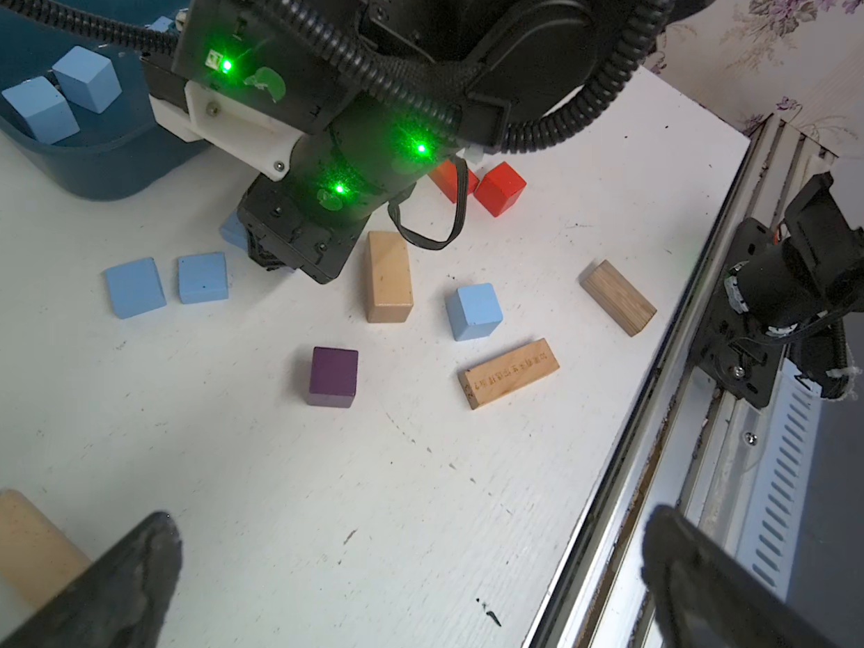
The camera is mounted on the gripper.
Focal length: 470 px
> My fingers vs the small matte sky-blue cube @ (471,305): how far apart, left to right? A rough figure will do.
4 centimeters right
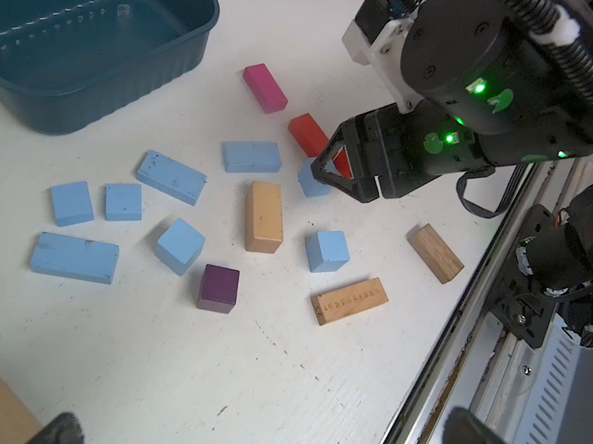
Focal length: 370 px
> My fingers vs the purple cube: how far apart, left to right? A rough figure will do.
4 centimeters left
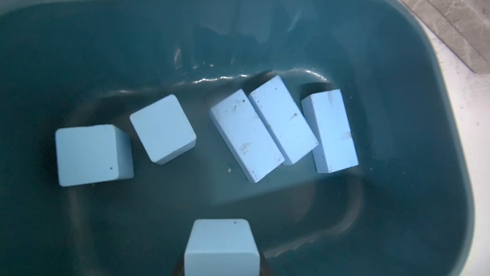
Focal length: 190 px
> My fingers vs the dark teal plastic tub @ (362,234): how far apart, left to right? A rough figure will do.
11 centimeters right
